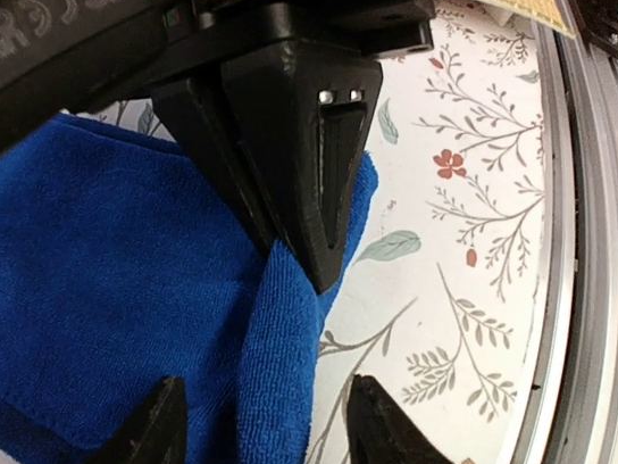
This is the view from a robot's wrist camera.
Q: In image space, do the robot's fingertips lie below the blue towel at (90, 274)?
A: Yes.
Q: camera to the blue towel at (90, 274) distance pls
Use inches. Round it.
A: I'd say 5 inches.
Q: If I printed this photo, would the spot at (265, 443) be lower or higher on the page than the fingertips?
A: The spot at (265, 443) is lower in the photo.
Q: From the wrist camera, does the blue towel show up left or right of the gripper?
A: The answer is left.
